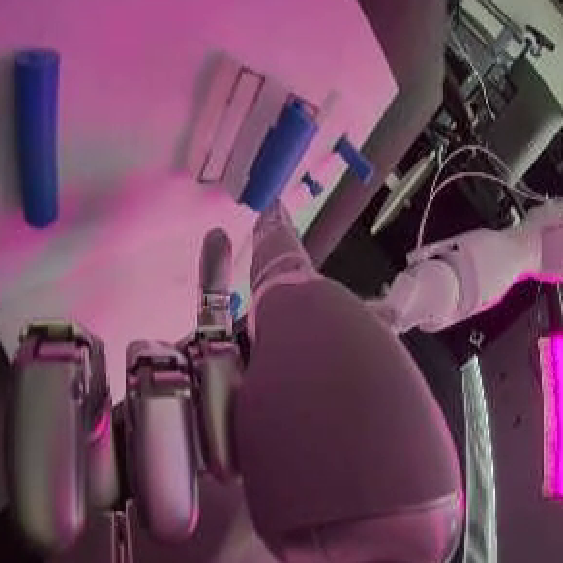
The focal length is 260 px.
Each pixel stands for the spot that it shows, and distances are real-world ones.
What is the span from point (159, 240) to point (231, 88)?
9.2 centimetres

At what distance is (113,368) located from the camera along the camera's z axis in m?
0.216

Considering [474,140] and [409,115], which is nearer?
[409,115]

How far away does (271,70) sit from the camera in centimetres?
13.4

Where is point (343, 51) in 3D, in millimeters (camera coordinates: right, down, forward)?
(48, -137, 165)

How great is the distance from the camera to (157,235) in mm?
155

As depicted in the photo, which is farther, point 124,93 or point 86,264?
point 86,264

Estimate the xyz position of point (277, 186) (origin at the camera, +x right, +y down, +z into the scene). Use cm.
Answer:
(-0.2, -4.9, 16.5)

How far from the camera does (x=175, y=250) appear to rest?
18.1 cm

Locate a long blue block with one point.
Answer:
(279, 149)

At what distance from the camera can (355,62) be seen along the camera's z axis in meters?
0.185

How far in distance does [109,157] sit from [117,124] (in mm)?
13

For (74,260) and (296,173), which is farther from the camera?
(296,173)

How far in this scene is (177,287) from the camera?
0.219 meters

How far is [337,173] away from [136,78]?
29.0 cm

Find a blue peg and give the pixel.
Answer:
(37, 136)

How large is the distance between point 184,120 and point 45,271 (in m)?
0.093

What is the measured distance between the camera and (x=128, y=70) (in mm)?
77

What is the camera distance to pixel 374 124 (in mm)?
315
